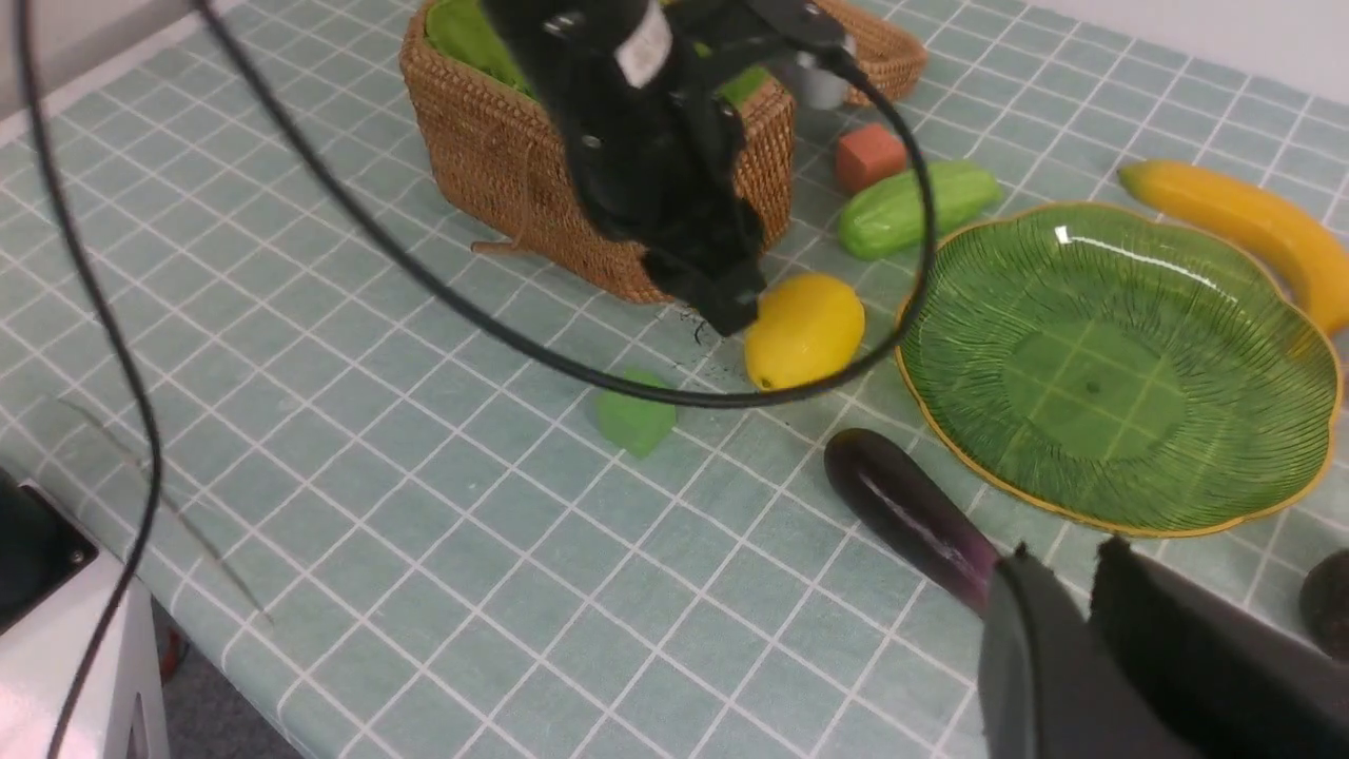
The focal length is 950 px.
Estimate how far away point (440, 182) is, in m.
0.72
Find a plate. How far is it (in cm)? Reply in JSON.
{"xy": [1121, 372], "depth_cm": 60.8}
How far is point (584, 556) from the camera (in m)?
0.55
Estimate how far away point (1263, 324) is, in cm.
59.1
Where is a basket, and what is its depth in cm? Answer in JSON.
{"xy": [493, 146], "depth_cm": 63.0}
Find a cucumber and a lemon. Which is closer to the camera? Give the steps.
Cucumber: at (882, 212), depth ≈ 65.1 cm
Lemon: at (803, 338), depth ≈ 57.1 cm
Depths: 57.1 < 65.1
Closer: lemon
